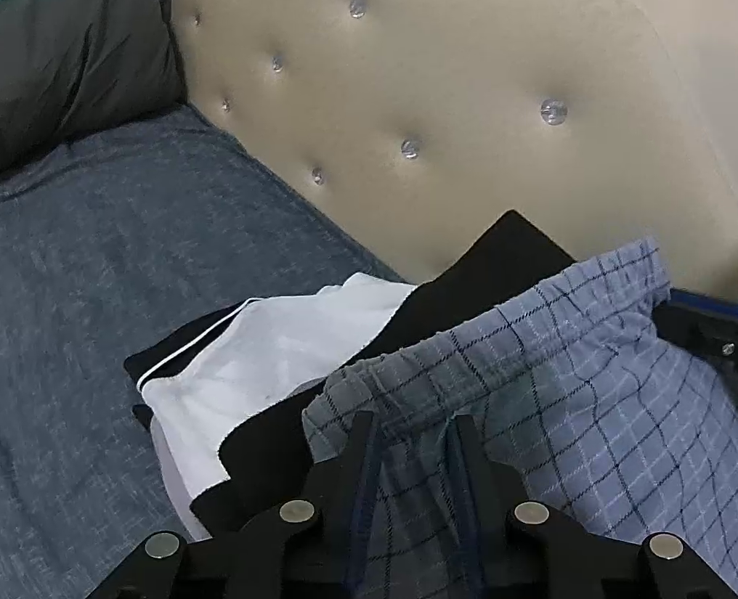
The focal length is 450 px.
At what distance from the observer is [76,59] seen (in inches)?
16.08

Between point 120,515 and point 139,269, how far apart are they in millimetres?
245

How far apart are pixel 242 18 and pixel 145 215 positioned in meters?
0.25

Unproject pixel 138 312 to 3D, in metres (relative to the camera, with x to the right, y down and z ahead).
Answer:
(-0.226, 0.012, 0.397)

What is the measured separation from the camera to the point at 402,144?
0.37 m

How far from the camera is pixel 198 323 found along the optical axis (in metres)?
0.31

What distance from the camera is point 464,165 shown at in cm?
34.1

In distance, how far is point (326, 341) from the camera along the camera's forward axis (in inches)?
11.04

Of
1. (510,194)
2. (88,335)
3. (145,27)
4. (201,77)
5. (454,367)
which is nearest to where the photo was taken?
(454,367)

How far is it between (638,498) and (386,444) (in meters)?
0.08

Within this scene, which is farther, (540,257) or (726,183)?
(726,183)

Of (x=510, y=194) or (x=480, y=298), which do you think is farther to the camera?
(x=510, y=194)

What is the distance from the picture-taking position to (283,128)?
0.47 m

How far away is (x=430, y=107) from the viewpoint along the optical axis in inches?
13.18

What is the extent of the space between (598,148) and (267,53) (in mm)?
355

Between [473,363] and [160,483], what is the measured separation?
0.976 ft

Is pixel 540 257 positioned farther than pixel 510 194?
No

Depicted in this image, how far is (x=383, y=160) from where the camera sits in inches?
15.61

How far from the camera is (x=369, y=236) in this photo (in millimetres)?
461

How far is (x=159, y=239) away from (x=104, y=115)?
0.23 meters

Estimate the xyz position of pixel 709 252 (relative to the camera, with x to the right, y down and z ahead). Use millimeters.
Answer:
(224, -32, 234)

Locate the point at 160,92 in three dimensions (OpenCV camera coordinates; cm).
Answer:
(-29.4, -28.4, 52.7)

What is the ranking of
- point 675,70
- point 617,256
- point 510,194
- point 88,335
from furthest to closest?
point 88,335 → point 510,194 → point 675,70 → point 617,256
